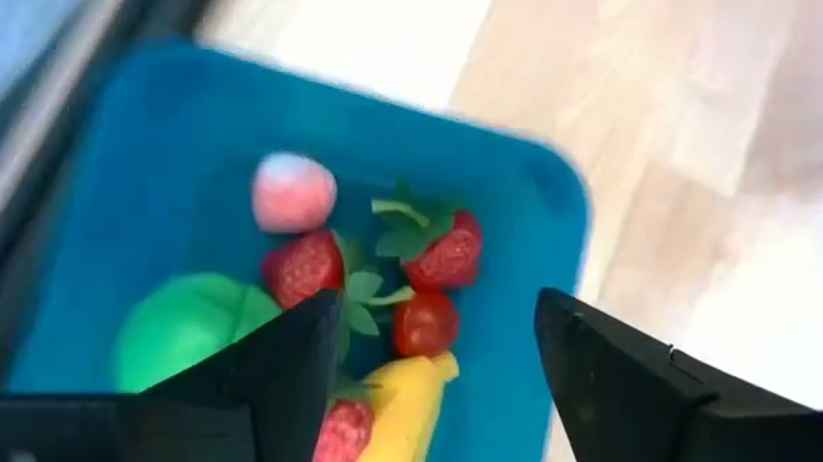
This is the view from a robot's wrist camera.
Query: If a spotlight sweeping sideways lit the banana at pixel (402, 402) first and then the green pepper at pixel (192, 328), which way was it moving, right or left?
Result: left
Query: If the camera panned right, would the green pepper at pixel (192, 328)'s distance from the centre of the view grow?
Result: yes
